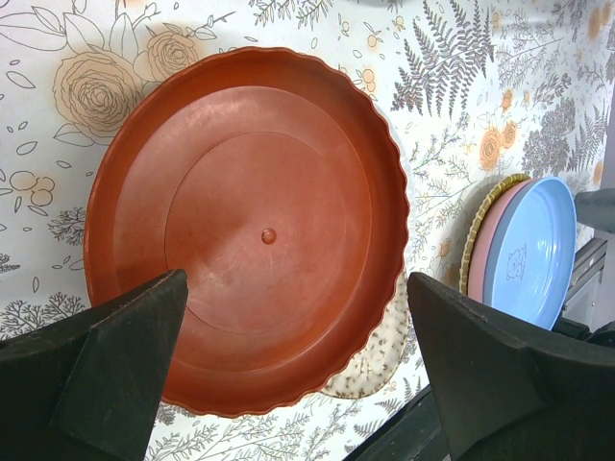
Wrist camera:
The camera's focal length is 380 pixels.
Are my finger tips less than 20 centimetres off from the blue plate at (530, 259)? Answer: No
What advance is still needed to bring the fingertips level with the dark red plate at (253, 177) (centimetres)? Answer: Close to 5.9 centimetres.
how far ahead of the gripper tips is the speckled round plate at (506, 182) along its axis
(Unit: centimetres) Answer: About 20.2 centimetres.
teleop check: sideways distance from claw to the speckled round plate at (506, 182) (centimetres)? Answer: My estimate is 21.0 centimetres right.
Sideways distance, fingertips to the dark red plate at (253, 177) (centimetres)? Answer: Estimate: 2.2 centimetres left.
